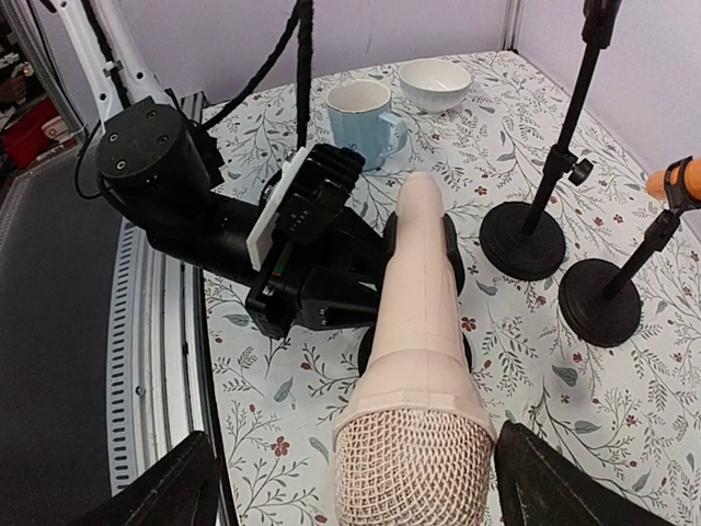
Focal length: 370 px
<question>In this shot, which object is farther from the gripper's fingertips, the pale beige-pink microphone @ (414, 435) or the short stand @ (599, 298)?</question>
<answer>The short stand.</answer>
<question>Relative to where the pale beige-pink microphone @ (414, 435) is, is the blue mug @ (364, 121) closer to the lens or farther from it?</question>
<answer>Farther.</answer>
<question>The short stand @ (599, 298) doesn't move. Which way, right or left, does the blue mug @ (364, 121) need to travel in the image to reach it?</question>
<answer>Right.</answer>
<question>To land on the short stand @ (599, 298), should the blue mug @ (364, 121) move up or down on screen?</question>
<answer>Down.</answer>
